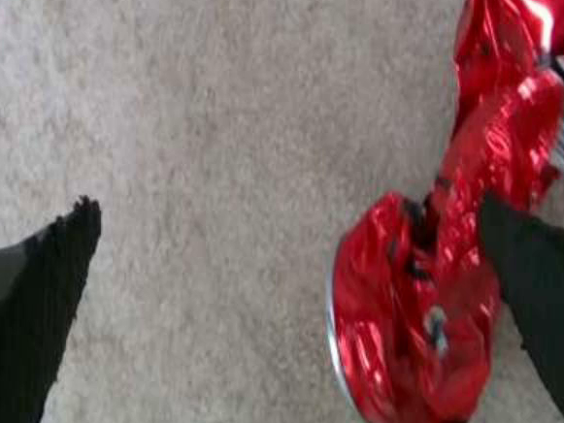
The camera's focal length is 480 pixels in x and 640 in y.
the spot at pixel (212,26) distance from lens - 8.6 in.
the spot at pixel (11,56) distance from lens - 11.5 in.
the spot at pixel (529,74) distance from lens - 4.5 in.
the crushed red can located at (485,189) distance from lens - 4.8 in.
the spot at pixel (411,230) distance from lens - 5.7 in.
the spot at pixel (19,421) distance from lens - 3.3 in.
